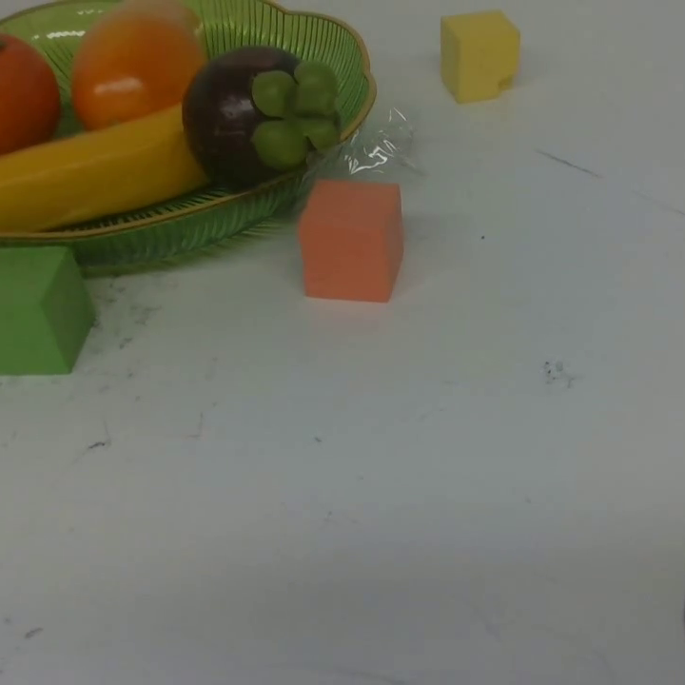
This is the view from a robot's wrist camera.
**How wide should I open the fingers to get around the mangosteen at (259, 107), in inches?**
2.7 in.

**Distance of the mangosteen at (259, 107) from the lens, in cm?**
35.5 cm.

